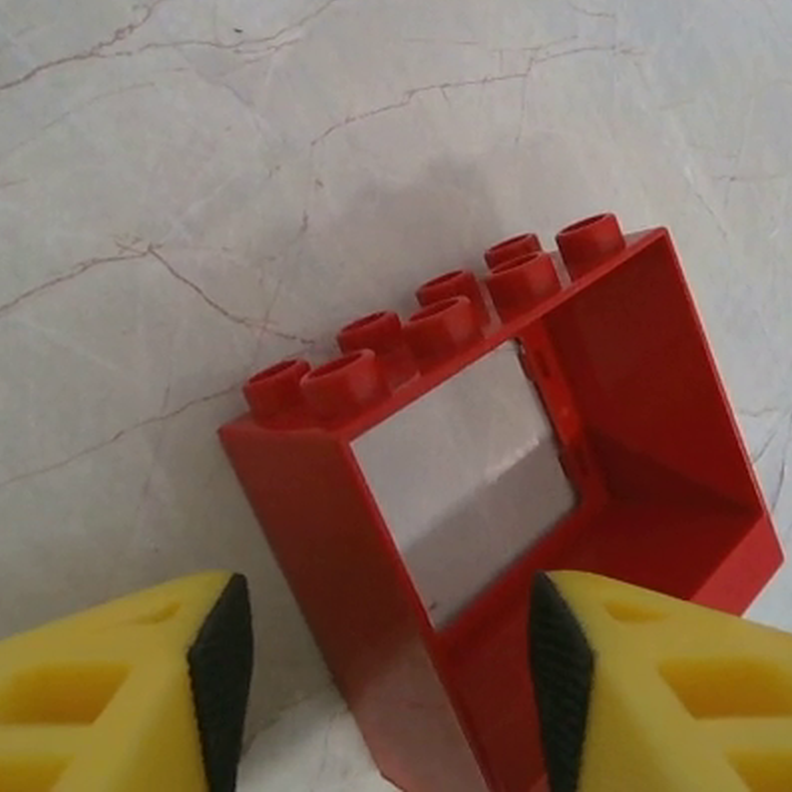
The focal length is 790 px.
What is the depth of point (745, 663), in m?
0.068
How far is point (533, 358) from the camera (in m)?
0.137
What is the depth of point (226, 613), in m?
0.080
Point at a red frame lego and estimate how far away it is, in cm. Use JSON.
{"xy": [671, 521], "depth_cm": 12.8}
